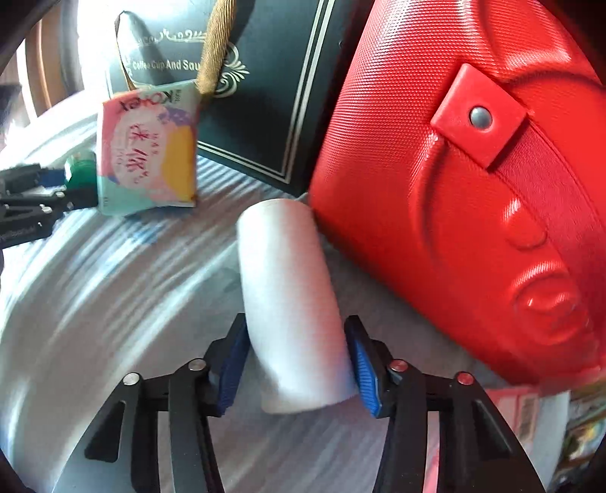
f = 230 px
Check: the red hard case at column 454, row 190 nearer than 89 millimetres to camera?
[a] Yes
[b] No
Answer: a
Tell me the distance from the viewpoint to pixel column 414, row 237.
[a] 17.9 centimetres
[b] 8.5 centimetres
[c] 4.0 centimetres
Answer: b
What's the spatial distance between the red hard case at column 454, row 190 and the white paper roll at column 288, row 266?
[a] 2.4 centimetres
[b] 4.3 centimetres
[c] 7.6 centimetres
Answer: c
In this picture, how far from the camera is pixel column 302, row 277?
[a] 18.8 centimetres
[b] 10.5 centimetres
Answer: b
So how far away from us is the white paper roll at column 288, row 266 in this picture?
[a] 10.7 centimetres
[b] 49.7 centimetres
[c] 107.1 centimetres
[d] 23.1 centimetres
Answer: a
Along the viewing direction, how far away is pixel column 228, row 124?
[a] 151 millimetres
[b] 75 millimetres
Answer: a
